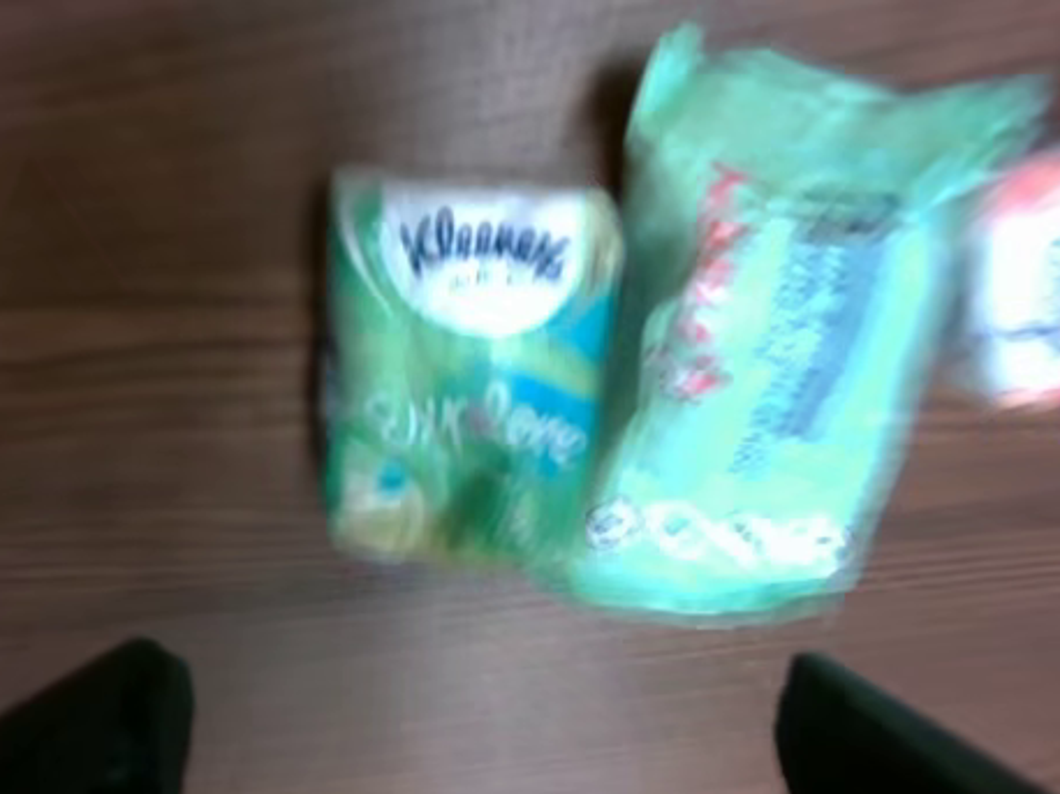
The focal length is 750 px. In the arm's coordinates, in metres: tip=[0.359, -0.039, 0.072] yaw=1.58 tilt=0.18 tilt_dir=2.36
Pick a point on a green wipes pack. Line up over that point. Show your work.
Green wipes pack: at (470, 265)
Where the gripper would land: (437, 505)
Error right in the picture ≈ 0.005 m
Error up in the picture ≈ 0.045 m
Picture right, in the arm's axes = (cos(yaw), sin(yaw)) = (cos(1.58), sin(1.58)) = (-0.009, 1.000)
Picture up, in the arm's axes = (-sin(yaw), cos(yaw)) = (-1.000, -0.009)
Move = error right · picture right + error up · picture up = 0.005 · (-0.009, 1.000) + 0.045 · (-1.000, -0.009) = (-0.045, 0.005) m
Target = tip + move = (0.359, -0.039) + (-0.045, 0.005) = (0.314, -0.034) m
Length of the move = √((-0.045)² + 0.005²) = 0.045 m
Lined up before moving (within 0.02 m)? 0.045 ≥ 0.02, so no
